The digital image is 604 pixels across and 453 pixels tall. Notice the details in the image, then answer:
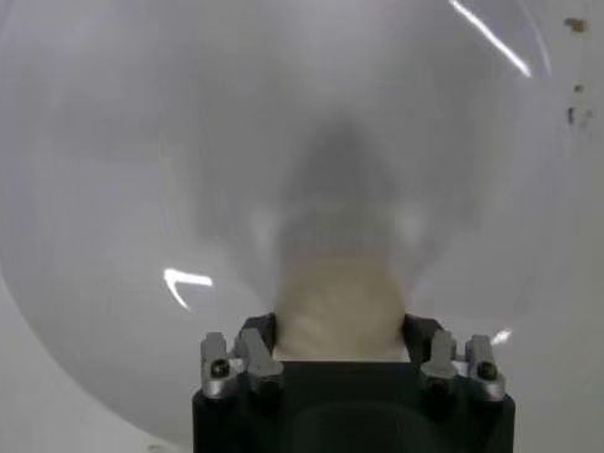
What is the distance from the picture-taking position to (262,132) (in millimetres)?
235

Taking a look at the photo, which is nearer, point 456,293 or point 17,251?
point 17,251

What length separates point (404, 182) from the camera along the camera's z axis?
0.803 feet

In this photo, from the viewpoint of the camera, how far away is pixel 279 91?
0.765 ft

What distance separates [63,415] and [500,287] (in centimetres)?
28.5

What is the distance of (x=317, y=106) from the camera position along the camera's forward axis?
0.236m

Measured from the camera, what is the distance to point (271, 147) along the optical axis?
237 millimetres

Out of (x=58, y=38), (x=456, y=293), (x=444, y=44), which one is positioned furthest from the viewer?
(x=456, y=293)

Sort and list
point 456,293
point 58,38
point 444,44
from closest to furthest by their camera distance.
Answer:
point 58,38, point 444,44, point 456,293

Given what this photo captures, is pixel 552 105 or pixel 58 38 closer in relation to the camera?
pixel 58 38

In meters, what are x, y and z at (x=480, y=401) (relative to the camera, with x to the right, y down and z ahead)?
(0.063, 0.062, 0.139)

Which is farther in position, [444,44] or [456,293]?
[456,293]

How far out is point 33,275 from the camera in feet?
0.722

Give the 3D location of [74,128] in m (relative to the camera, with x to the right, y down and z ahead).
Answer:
(-0.122, -0.052, 0.221)

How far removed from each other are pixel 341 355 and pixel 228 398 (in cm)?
8.8

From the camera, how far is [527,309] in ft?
0.865

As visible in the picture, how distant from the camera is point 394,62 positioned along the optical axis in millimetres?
234

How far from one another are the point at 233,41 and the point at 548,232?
0.226 m

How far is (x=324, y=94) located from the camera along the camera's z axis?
0.772 ft

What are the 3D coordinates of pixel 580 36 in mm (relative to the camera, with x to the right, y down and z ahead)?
(177, -121, 247)

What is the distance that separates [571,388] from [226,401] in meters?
0.261

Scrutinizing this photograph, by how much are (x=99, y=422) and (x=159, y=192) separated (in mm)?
148

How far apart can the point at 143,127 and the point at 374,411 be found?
0.620 feet
